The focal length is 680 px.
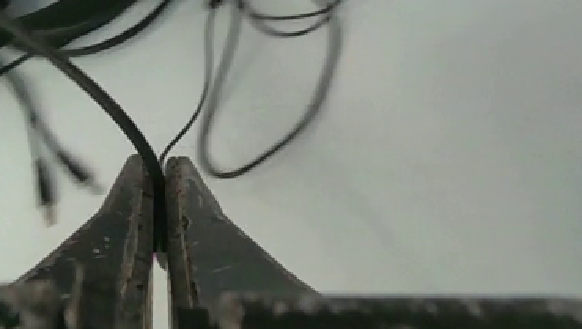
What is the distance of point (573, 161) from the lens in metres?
0.396

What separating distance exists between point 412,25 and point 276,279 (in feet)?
1.283

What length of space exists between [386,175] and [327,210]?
3.9 cm

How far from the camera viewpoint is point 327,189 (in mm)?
404

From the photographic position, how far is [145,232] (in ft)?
0.324

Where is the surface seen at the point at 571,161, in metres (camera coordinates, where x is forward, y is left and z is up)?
(0.396, -0.146, 0.003)

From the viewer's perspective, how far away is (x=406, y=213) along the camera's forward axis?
0.392m

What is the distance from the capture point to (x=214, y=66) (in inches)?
18.04

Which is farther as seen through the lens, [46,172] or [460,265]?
[46,172]

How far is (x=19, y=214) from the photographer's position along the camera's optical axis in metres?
0.421

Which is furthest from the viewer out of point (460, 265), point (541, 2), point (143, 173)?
point (541, 2)

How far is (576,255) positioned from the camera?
371mm

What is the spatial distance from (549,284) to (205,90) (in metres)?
0.225

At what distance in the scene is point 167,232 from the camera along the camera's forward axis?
0.101m

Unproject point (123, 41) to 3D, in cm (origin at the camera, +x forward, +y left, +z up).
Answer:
(47.9, 12.3, 8.9)

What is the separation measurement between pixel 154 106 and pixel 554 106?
24.0cm

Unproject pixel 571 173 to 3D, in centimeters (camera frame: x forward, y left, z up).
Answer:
(39.2, -14.5, -0.3)

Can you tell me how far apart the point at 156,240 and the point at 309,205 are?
0.991 feet

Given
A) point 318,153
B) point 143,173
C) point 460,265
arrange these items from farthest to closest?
point 318,153 > point 460,265 > point 143,173

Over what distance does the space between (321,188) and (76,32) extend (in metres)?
0.210

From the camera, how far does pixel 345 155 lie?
0.413 meters

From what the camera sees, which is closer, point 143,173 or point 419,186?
point 143,173
